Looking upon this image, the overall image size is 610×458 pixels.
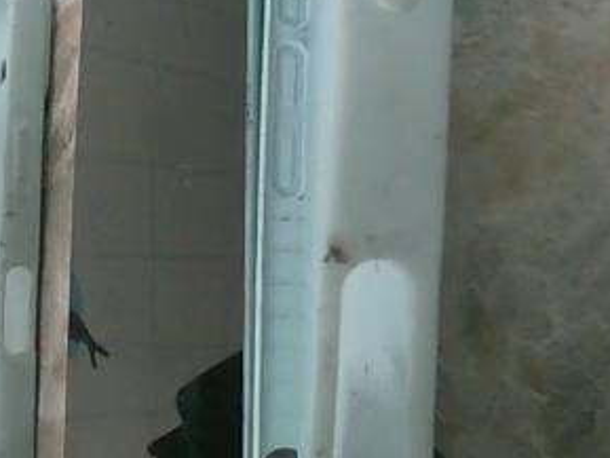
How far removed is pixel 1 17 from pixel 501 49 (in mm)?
195

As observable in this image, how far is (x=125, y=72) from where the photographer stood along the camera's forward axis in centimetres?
17.9

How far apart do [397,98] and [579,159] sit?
0.143 ft

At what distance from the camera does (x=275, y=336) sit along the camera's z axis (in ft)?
0.390

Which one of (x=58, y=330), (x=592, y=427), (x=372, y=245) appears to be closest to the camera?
(x=372, y=245)

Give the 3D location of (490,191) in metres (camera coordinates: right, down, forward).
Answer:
(0.026, -0.005, 0.114)

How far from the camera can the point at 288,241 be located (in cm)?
12.1

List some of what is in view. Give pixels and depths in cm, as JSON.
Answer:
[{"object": "pale blue silicone phone case", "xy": [359, 64], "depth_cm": 6.8}]

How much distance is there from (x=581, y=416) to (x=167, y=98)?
0.331 feet

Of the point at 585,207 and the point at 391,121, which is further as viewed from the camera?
the point at 585,207

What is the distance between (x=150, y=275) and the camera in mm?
165

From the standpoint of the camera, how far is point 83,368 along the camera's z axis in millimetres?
186

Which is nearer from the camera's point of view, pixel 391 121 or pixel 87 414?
pixel 391 121

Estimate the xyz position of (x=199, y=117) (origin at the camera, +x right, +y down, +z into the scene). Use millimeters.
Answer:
(-20, -21, 154)

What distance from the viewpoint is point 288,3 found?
0.398 ft

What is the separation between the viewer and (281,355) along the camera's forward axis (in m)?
0.118

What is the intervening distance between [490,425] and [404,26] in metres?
0.063

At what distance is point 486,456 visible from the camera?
0.364ft
